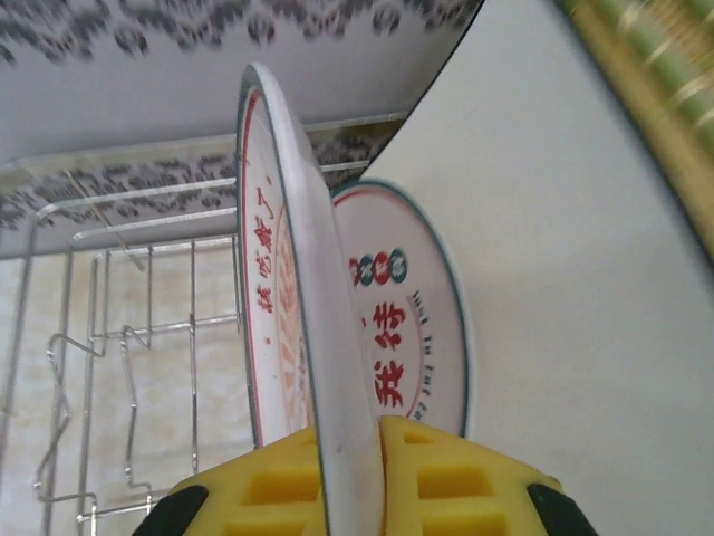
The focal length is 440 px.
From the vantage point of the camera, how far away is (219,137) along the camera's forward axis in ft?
0.851

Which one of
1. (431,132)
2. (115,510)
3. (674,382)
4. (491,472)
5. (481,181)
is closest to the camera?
(491,472)

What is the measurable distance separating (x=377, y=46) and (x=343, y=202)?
3.18 inches

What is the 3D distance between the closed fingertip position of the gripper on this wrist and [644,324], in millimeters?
87

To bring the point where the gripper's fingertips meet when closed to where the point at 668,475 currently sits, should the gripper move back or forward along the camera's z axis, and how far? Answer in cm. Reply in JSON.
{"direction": "forward", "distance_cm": 2.2}

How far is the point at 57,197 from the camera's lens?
0.942ft

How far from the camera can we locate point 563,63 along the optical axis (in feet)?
0.475

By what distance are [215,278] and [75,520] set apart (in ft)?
0.590

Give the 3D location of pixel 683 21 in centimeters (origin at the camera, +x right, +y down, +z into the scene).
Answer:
(12.4, -9.5, 16.5)

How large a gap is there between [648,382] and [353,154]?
0.728 ft

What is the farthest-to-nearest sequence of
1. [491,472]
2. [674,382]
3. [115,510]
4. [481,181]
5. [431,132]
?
1. [115,510]
2. [431,132]
3. [481,181]
4. [674,382]
5. [491,472]

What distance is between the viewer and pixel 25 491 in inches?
11.06

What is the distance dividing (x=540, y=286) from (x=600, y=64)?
7.5cm

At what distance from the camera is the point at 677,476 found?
0.113 m

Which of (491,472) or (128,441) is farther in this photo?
(128,441)

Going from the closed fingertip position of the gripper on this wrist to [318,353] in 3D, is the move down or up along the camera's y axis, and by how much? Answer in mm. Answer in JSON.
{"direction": "up", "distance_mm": 24}

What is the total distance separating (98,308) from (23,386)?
0.230ft

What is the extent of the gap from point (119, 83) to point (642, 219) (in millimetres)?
234

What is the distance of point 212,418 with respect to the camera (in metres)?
0.301

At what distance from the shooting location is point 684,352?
11.2 cm

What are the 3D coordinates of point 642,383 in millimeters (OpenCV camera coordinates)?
(80, 31, 123)

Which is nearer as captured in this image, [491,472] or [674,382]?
[491,472]

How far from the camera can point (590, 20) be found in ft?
0.535

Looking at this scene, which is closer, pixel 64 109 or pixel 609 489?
pixel 609 489

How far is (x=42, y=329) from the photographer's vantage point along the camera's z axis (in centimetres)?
32.2

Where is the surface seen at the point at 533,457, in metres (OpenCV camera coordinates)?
(0.065, 0.068, 0.160)

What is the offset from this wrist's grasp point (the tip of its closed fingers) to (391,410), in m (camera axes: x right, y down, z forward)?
(0.016, 0.031, 0.118)
